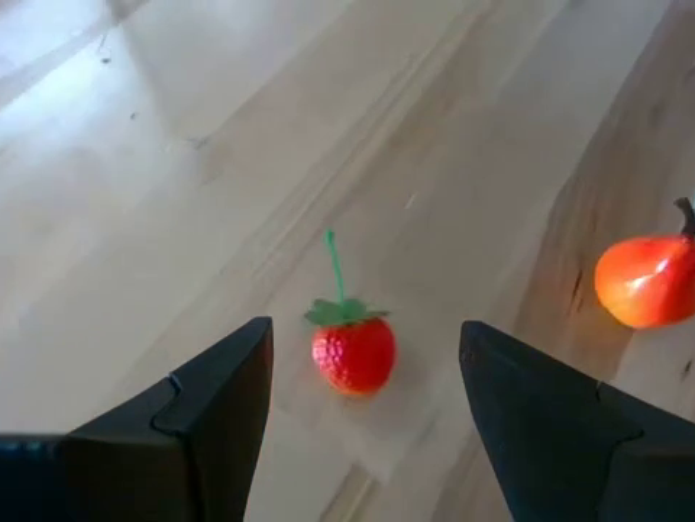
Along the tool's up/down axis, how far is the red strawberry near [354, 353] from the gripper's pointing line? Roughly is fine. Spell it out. Down by twenty millimetres.
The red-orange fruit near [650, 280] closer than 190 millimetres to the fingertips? Yes.
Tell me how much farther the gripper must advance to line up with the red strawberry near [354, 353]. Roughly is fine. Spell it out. Thirty-one millimetres.
